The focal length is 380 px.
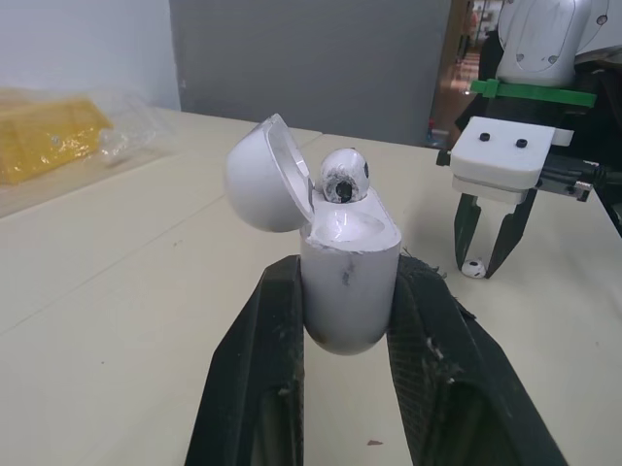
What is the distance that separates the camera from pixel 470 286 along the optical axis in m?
0.289

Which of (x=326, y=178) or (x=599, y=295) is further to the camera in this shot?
(x=599, y=295)

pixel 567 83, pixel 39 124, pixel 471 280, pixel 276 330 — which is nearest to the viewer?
pixel 276 330

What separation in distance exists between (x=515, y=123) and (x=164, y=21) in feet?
2.846

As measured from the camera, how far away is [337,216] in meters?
0.077

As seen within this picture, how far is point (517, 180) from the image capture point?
0.637ft

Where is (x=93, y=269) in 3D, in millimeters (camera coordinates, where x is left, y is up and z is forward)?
(173, -27, 299)

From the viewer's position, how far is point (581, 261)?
0.333 m

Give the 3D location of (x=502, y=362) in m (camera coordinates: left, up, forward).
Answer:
(-0.031, -0.021, 0.062)

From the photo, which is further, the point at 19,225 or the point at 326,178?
the point at 19,225

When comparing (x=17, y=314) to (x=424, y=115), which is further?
(x=424, y=115)

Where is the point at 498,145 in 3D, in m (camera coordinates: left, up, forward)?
(-0.100, 0.049, 0.207)

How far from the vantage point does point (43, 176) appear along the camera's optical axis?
1.469 ft

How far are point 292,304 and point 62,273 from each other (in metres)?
0.294

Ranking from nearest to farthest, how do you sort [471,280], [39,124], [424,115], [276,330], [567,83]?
[276,330], [567,83], [471,280], [39,124], [424,115]

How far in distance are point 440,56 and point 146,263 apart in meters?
0.649

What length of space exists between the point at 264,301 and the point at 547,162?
21.0 centimetres

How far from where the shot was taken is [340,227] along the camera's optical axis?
7.5 cm

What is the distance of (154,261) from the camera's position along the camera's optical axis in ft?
1.022

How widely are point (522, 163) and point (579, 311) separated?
0.478 feet

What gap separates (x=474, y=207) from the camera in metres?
0.273

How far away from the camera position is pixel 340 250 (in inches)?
2.78

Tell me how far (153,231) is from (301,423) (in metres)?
0.329
